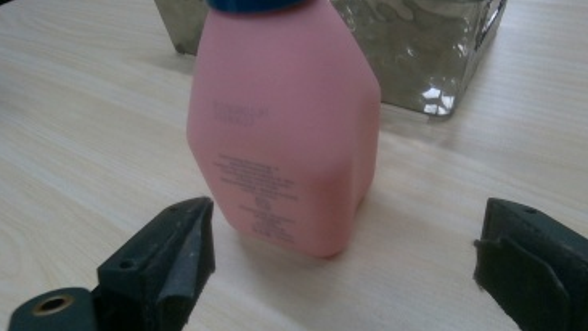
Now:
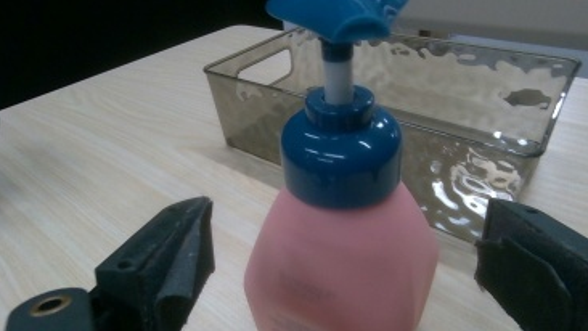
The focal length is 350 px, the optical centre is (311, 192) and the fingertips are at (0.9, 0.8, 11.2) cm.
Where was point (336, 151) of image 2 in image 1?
out of view
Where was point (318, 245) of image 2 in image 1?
[244, 61]
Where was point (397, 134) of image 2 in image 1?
out of view
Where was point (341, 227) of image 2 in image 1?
[265, 34]
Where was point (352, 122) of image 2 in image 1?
out of view
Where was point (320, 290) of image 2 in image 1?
[253, 108]
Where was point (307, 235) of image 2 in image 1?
[233, 52]
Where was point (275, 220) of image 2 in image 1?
[204, 49]
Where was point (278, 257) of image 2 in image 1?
[210, 88]
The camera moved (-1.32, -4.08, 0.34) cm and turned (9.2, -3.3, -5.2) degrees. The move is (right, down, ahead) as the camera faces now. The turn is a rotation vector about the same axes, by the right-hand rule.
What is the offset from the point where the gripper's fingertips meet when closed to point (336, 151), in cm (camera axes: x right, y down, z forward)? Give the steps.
Same point in image 1: out of view, so can't triangulate
Estimated depth ≈ 9.5 cm
Right of the camera = (x - centre x) × depth / focal length = (336 - 311) × 9.5 / 350 = 0.7 cm
Down from the camera = (y - centre y) × depth / focal length = (151 - 192) × 9.5 / 350 = -1.1 cm
From the fingertips = (right, down, depth) - fingertips = (0.7, -1.1, 9.5) - (0.9, 0.8, 11.2) = (-0.2, -1.9, -1.7) cm
Is that point where the fingertips would close? no
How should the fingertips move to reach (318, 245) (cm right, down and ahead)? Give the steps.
Same point in image 1: (244, 61)
Lens distortion: small
Without the rotation = (244, 61) rotated by (-9.2, 3.3, 5.2) degrees = (276, 118)
Parallax in y = 118 - 245 = -127 px
Pixels from centre = 118 - 192 = -74 px
Depth = (focal length × move down - pixels from centre × move ahead) / parallax = (350 × (-4.08) - (-74) × 0.34) / (-127) = (-1428 - (-25.16)) / (-127) = -1402.84 / (-127) = 11.0 cm
Right of the camera = (x - centre x) × depth / focal length = (318 - 311) × 11.0 / 350 = 0.2 cm
Down from the camera = (y - centre y) × depth / focal length = (245 - 192) × 11.0 / 350 = 1.7 cm
From the fingertips = (right, down, depth) - fingertips = (0.2, 1.7, 11.0) - (0.9, 0.8, 11.2) = (-0.7, 0.9, -0.2) cm
Is that point where the fingertips would close? yes
